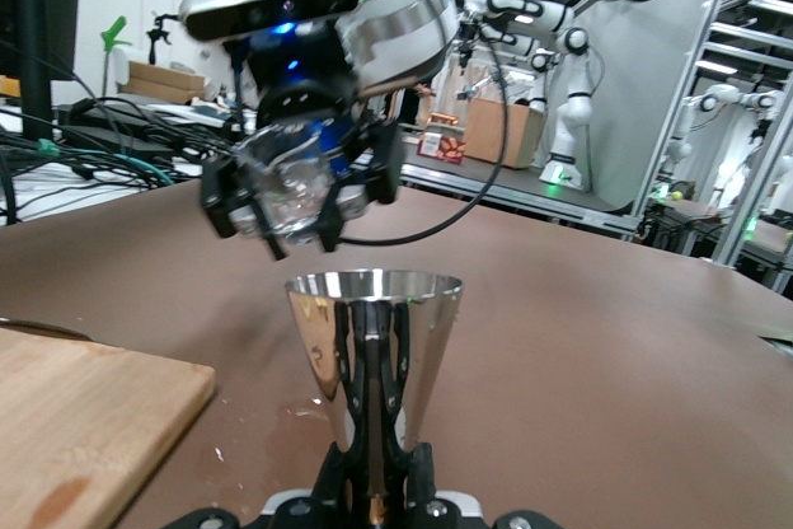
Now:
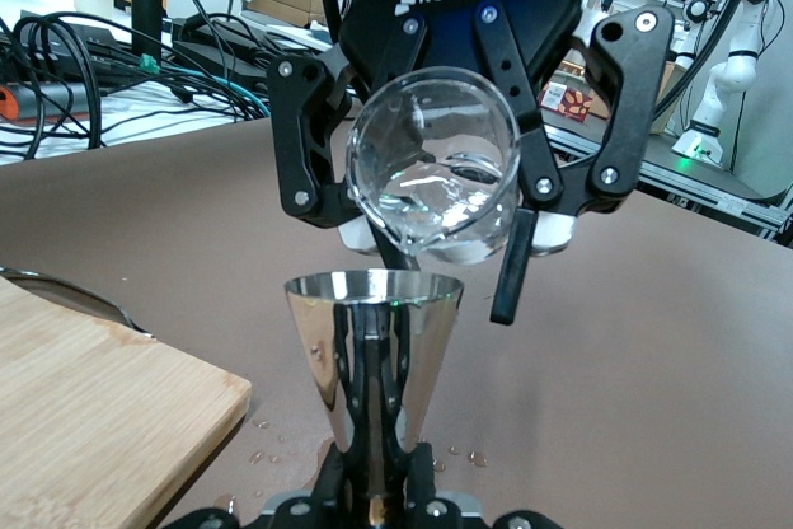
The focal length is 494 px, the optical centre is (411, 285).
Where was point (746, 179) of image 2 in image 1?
[603, 196]
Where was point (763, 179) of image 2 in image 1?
[615, 195]
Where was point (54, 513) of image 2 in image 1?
[88, 455]
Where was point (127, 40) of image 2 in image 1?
[17, 129]
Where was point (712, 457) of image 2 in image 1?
[577, 383]
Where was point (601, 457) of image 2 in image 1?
[494, 392]
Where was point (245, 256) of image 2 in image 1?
[182, 292]
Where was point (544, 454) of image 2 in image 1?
[451, 395]
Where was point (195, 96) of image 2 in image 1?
[95, 172]
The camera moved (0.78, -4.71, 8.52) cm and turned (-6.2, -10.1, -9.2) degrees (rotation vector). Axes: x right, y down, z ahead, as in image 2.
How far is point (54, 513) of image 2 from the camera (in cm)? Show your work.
In image 1: (88, 455)
Lens distortion: small
With the camera's turn undone = (88, 455) rotated by (6.2, 10.1, 9.2) degrees = (190, 344)
Shift in y = 344 − 513 = -169 px
Pixels from centre = 344 − 285 = 59 px
Depth = (focal length × move down − pixels from centre × move ahead) / shift = (494 × (-4.71) − 59 × 8.52) / (-169) = (-2326.74 − 502.68) / (-169) = -2829.42 / (-169) = 16.7 cm
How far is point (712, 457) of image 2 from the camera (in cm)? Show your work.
In image 1: (577, 383)
Lens distortion: small
With the camera's turn undone = (577, 383) rotated by (6.2, 10.1, 9.2) degrees = (661, 368)
Shift in y = 368 − 457 = -89 px
Pixels from centre = 368 − 285 = 83 px
Depth = (focal length × move down − pixels from centre × move ahead) / shift = (494 × (-4.71) − 83 × 8.52) / (-89) = (-2326.74 − 707.16) / (-89) = -3033.9 / (-89) = 34.1 cm
